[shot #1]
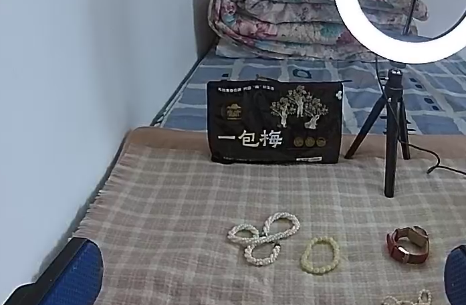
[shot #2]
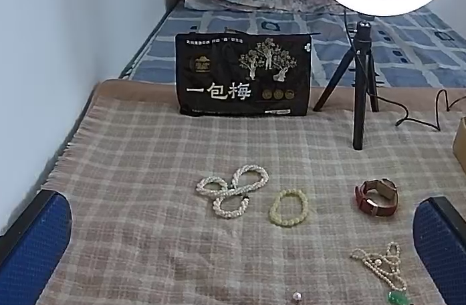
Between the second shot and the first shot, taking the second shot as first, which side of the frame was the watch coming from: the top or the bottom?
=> The top.
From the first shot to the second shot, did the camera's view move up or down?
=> Down.
